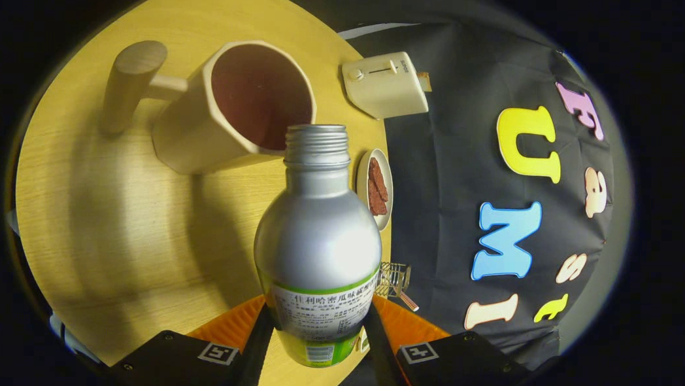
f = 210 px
distance from camera to the silver bottle at column 317, row 230, in millimeters? Around 79 mm.
Need depth of the point at column 386, row 181 from the camera. Measure in millimeters. Around 575 mm.
How much farther than the beige cup at column 238, row 109 is the small plate at column 375, row 188 from the camera, in millimeters? Around 342 mm.
The beige cup at column 238, row 109 and the point at column 315, row 205: distance, in millimeters? Around 137 mm.
Check whether the cream toaster-like box at column 385, row 85 lies at a greater depth than the point at column 273, row 182. Yep.
how far away is the point at column 438, row 249 from the camera in this shot
Measure in millimeters. Around 703 mm.
